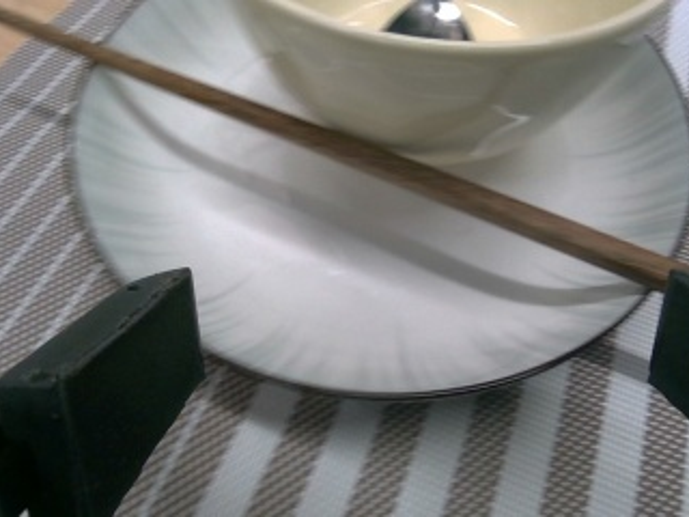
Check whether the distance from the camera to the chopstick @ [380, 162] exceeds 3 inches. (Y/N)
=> Y.
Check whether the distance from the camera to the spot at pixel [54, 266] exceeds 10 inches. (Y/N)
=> N.
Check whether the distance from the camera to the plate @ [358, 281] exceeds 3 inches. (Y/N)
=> Y.
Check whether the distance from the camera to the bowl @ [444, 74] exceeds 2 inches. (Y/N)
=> Y.
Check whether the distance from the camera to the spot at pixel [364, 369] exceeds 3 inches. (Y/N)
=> Y.
